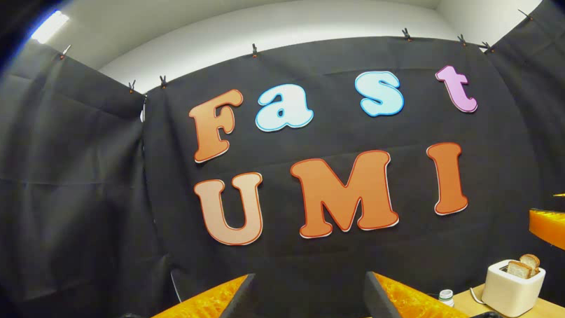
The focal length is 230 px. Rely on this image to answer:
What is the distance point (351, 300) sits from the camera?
2.160 ft

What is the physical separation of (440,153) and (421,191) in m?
0.191

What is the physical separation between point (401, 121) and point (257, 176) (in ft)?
1.996

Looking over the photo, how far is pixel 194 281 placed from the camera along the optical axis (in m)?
0.881

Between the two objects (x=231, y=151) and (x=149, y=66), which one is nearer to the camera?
(x=231, y=151)

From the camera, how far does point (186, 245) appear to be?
0.924 meters

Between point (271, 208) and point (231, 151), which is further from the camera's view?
point (231, 151)

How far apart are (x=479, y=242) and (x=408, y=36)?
113.9cm

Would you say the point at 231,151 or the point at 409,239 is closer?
the point at 409,239

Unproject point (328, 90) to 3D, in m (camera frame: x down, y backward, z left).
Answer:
(-0.326, -0.870, -0.181)

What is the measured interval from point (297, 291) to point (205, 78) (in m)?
1.241

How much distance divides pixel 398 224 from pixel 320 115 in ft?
1.796

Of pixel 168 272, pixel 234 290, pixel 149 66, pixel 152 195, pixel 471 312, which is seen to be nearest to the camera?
pixel 234 290

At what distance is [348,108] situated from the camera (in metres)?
0.824

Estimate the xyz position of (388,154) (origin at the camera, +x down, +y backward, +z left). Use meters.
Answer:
(-0.027, -0.739, -0.375)

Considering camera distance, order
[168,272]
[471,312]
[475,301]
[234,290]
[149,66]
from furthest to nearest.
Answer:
[149,66] > [168,272] > [475,301] > [471,312] > [234,290]

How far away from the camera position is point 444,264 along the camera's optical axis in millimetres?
587

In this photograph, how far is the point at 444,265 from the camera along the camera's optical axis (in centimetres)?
58.7

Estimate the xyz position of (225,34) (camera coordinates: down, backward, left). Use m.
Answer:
(-0.911, -1.201, 0.386)

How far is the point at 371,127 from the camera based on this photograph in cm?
78.1

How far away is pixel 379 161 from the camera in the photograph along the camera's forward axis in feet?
2.416

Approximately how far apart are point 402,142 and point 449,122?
0.819 feet

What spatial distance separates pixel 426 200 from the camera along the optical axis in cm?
67.2
